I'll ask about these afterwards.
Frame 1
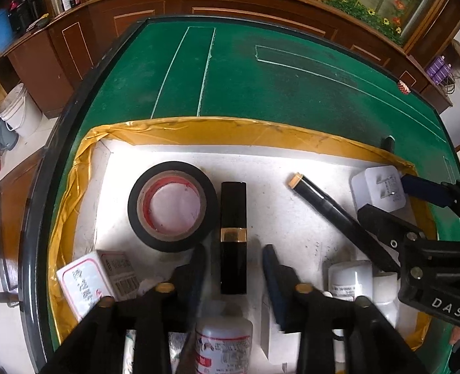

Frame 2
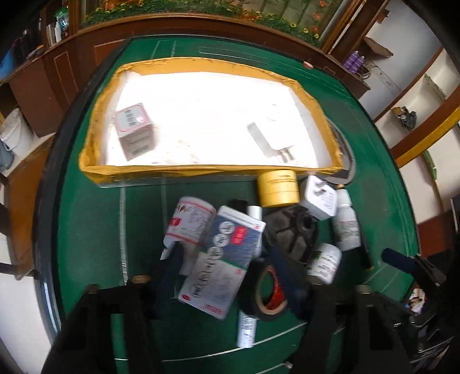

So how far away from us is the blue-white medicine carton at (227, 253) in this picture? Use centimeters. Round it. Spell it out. Twelve centimetres
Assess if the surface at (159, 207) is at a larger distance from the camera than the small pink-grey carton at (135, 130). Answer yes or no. Yes
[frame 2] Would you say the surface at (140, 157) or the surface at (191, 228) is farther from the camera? The surface at (140, 157)
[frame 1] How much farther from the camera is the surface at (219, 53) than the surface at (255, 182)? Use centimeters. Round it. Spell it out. Eight centimetres
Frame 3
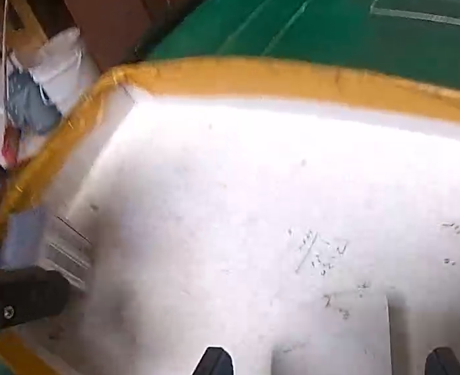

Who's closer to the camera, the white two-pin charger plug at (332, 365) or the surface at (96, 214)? The white two-pin charger plug at (332, 365)
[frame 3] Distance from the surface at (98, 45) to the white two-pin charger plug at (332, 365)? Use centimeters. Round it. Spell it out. One hundred sixty-nine centimetres
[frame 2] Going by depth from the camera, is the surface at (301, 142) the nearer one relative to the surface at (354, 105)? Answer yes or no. Yes
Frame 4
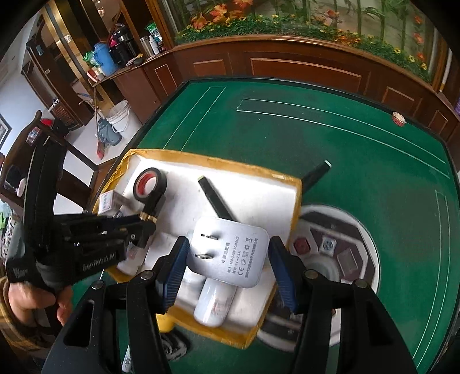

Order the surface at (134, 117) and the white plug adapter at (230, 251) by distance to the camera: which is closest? The white plug adapter at (230, 251)
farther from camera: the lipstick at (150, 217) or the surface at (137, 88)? The surface at (137, 88)
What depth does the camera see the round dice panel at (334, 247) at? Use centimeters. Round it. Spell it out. Eighteen centimetres
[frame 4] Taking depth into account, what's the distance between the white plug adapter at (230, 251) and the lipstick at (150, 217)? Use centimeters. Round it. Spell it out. Fourteen centimetres
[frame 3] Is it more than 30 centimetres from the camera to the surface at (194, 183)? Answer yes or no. No
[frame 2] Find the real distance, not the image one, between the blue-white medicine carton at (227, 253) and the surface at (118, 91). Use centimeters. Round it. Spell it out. Twenty-five centimetres
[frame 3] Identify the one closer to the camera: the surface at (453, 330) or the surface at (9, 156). The surface at (453, 330)
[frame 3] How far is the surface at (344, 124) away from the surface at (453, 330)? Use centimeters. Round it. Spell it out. Twelve centimetres
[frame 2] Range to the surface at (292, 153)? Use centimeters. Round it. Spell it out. Twenty-two centimetres
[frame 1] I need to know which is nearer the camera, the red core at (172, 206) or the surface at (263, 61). The red core at (172, 206)
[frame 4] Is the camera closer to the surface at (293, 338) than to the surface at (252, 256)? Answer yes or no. No
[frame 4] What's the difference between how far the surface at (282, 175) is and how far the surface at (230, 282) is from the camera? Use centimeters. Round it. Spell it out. Nine centimetres
